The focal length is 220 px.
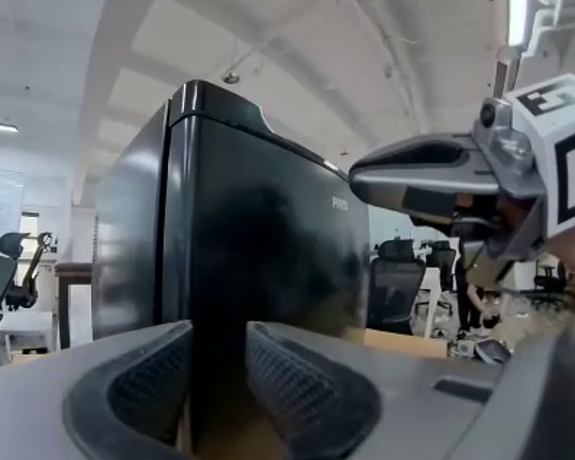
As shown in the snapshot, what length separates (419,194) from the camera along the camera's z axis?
0.14 metres

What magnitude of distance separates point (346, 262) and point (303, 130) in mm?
5611

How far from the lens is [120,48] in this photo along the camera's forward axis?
740mm

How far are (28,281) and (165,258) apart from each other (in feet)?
9.38

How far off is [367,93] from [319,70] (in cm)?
114.9

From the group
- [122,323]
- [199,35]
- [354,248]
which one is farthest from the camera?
[199,35]

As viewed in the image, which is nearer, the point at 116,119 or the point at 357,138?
the point at 116,119

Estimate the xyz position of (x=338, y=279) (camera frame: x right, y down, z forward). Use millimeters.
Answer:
(66, 64, 289)

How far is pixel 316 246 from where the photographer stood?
9.31 inches

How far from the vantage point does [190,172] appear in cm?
12.2

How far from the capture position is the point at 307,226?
0.22 meters

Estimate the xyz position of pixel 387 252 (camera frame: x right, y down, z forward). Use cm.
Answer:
(87.4, 19.7, 193.9)

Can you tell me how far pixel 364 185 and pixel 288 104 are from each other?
4.70m

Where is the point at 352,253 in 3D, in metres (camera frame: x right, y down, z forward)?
(0.097, 0.035, 0.335)

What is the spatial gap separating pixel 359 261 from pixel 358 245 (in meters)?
0.03

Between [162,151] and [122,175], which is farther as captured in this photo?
[122,175]

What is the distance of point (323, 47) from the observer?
8.457 feet

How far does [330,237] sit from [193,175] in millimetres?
185

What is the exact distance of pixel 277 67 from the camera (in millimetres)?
2704

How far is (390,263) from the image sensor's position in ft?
6.17

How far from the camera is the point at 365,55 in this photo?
107.43 inches

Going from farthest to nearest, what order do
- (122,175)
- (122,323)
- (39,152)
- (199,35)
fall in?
(39,152) > (199,35) > (122,175) > (122,323)

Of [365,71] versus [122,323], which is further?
[365,71]
